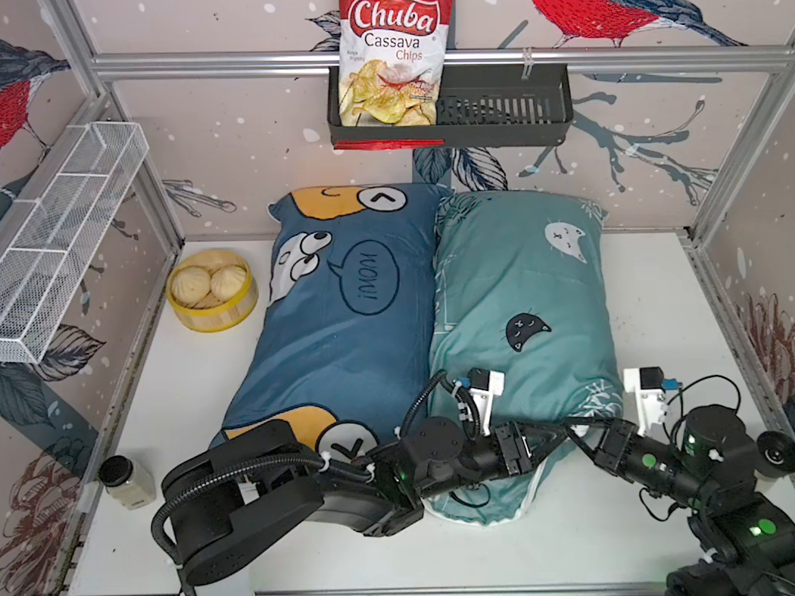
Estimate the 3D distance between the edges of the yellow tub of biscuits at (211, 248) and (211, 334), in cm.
19.5
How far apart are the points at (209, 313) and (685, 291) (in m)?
0.96
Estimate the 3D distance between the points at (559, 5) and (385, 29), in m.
0.30
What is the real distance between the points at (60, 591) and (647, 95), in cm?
127.0
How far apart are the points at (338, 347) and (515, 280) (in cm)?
31.4
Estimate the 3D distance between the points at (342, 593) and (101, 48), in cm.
96.1
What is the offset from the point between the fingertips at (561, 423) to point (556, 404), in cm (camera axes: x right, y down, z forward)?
0.6, -1.7, 4.6
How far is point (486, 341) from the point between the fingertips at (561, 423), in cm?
18.0
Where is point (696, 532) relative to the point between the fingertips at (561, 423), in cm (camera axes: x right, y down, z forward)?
10.5, 8.0, -15.2
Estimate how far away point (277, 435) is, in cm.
51.1
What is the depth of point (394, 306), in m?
0.94
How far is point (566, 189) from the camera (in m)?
1.20
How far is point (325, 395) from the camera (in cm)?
84.2
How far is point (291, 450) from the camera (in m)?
0.52
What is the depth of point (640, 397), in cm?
70.4
